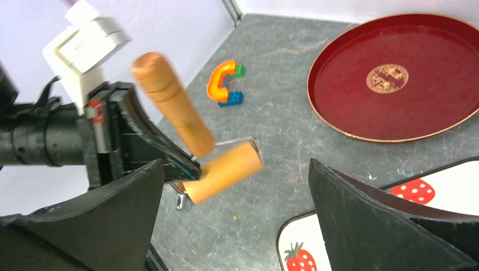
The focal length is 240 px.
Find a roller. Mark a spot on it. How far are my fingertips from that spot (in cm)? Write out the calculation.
Where the fingertips would meet: pixel (236, 164), depth ≈ 14.9 cm
Roller: pixel (152, 70), depth ≈ 17.9 cm
Forward = object depth - fingertip depth = 17.9 - 14.9 = 3.0 cm
Right of the fingertips ≈ -6.2 cm
Down from the fingertips ≈ -6.6 cm
Straight-line distance = √(forward² + right² + down²) = √(3.0² + (-6.2)² + (-6.6)²) = 9.5 cm
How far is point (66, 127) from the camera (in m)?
0.21
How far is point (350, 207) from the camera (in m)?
0.09
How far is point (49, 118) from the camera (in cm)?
21.4
